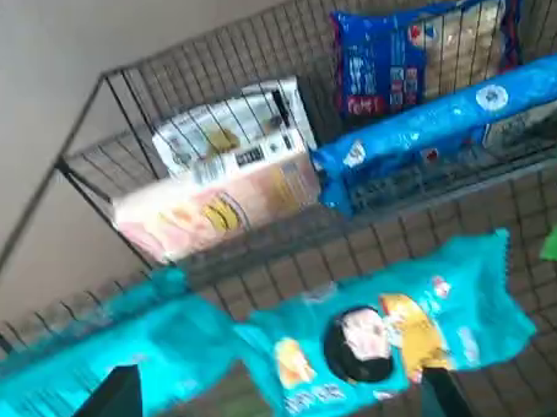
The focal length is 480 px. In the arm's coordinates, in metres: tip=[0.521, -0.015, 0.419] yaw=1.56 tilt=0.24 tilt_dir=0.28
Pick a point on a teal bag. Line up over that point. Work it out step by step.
Teal bag: at (342, 346)
Going straight down, the gripper lands at: (279, 178)
Gap right in the image ≈ 0.024 m
Gap up in the image ≈ -0.016 m
Image right, in the arm's axes = (cos(yaw), sin(yaw)) = (cos(1.56), sin(1.56)) = (0.011, 1.000)
Image up, in the arm's axes = (-sin(yaw), cos(yaw)) = (-1.000, 0.011)
Move = gap right × image right + gap up × image up = 0.024 × (0.011, 1.000) + (-0.016) × (-1.000, 0.011) = (0.016, 0.024) m
New position = tip + move = (0.521, -0.015) + (0.016, 0.024) = (0.537, 0.009) m
Length of the move = √(0.016² + 0.024²) = 0.029 m
Lined up before moving (within 0.02 m)? 0.029 ≥ 0.02, so no
